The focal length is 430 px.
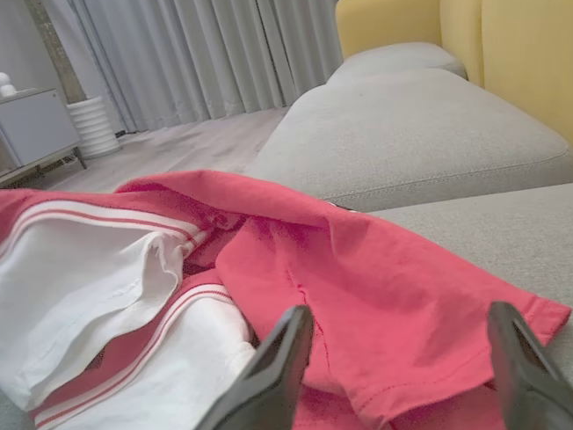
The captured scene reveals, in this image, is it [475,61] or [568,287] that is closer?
[568,287]

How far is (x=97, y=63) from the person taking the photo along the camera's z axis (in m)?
3.965

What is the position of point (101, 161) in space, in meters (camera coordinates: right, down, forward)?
(-1.156, -0.324, 3.226)

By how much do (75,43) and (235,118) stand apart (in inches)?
47.74

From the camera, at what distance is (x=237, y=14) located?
359.8 cm

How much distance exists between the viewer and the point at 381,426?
0.142m

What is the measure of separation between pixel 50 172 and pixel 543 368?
351.0cm

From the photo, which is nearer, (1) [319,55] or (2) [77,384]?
(2) [77,384]

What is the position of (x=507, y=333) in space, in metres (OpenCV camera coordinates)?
(0.046, 0.025, 0.083)

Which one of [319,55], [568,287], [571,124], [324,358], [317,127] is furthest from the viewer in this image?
[319,55]

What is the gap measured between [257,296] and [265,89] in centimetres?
367.7

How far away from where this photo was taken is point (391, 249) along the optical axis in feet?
0.688

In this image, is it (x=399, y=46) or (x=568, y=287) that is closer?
(x=568, y=287)

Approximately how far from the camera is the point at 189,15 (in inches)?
144.96

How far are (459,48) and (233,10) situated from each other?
2250mm

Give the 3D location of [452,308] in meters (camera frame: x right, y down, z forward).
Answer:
(0.071, 0.040, 0.177)

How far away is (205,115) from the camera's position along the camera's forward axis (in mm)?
3947

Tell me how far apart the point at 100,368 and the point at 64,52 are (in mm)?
3505

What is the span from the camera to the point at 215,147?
9.284 feet

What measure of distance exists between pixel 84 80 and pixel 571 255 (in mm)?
3912

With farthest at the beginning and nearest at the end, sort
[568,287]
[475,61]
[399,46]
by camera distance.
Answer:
[399,46], [475,61], [568,287]

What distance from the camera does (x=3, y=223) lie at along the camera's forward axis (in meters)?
0.315

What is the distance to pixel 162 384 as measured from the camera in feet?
0.753
